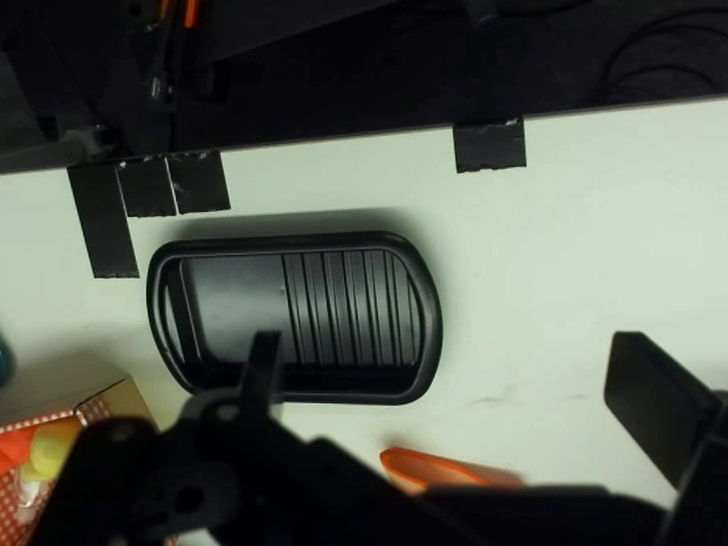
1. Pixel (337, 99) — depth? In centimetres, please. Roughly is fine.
Its depth is about 122 centimetres.
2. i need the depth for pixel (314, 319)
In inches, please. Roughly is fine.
Roughly 21 inches.
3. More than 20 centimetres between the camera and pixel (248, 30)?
Yes.
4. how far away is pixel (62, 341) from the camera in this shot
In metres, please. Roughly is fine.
Maybe 0.60 metres.
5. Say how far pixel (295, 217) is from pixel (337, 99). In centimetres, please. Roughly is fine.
Roughly 78 centimetres.
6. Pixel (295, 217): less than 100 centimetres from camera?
Yes.
